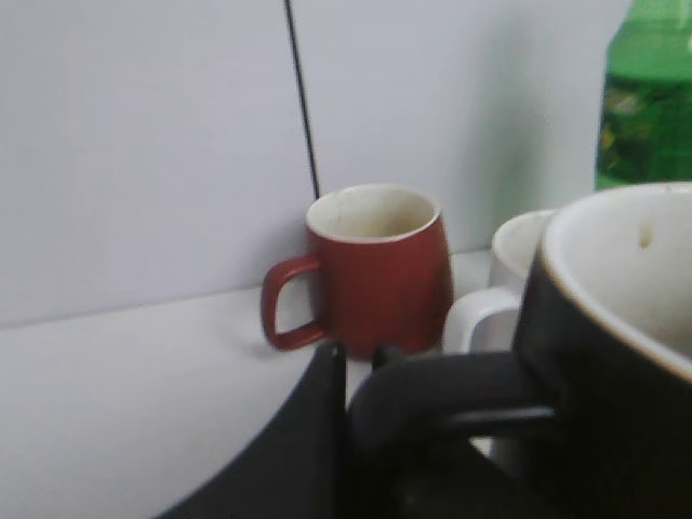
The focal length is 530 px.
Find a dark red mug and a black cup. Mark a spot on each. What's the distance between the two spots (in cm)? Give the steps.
Dark red mug: pixel (373, 269), depth ≈ 28.0 cm
Black cup: pixel (616, 358), depth ≈ 6.4 cm
Gap in the image plane ≈ 1.8 cm
Depth gap = 28.0 − 6.4 = 21.6 cm
Straight-line distance = √(gap in the image plane² + depth gap²) = √(1.8² + 21.6²) = 21.7 cm
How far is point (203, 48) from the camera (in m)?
0.32
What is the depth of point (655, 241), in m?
0.10
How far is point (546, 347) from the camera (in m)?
0.08
